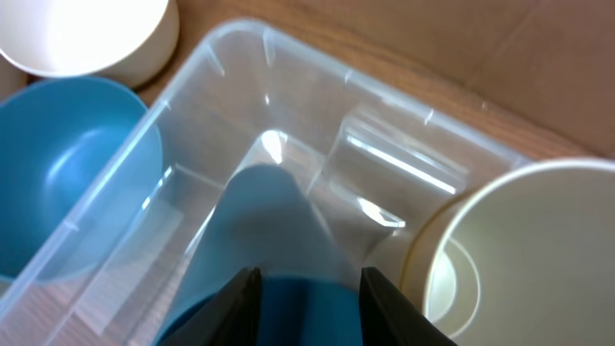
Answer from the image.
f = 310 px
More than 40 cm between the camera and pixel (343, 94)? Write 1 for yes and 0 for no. 0
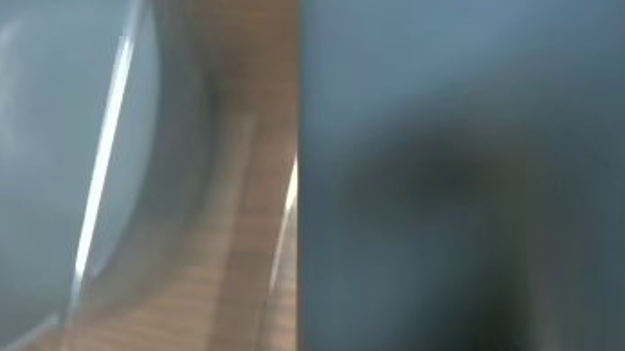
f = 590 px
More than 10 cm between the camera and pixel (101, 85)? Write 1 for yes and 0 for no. 1
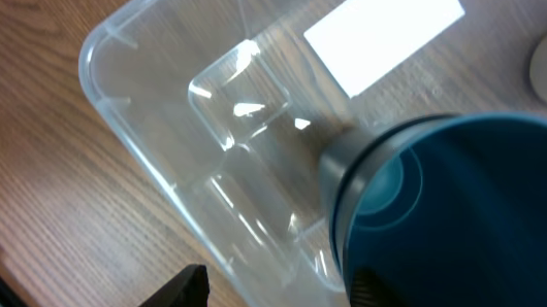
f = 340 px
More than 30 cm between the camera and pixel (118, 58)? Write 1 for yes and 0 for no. 0
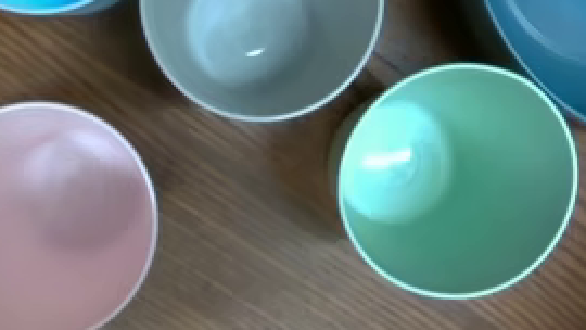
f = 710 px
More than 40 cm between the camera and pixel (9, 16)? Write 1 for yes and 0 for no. 0
